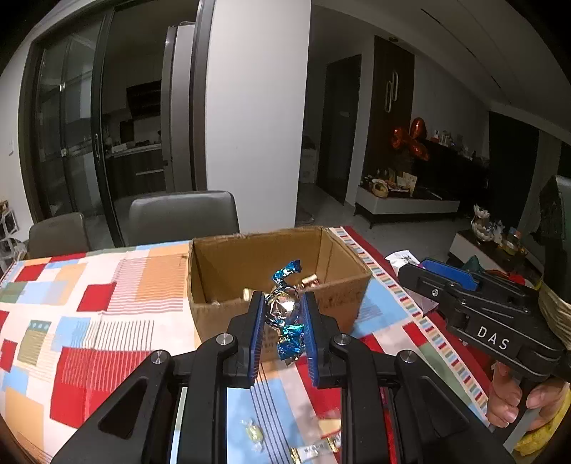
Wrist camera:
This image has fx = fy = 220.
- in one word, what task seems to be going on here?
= packing
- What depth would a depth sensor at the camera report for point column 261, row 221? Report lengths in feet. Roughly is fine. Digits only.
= 5
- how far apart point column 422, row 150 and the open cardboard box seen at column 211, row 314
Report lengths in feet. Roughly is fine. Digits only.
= 9
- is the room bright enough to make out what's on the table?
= yes, the table area is well lit and easy to make out.
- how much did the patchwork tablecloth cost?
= can't tell, the photo doesn't show what it cost.
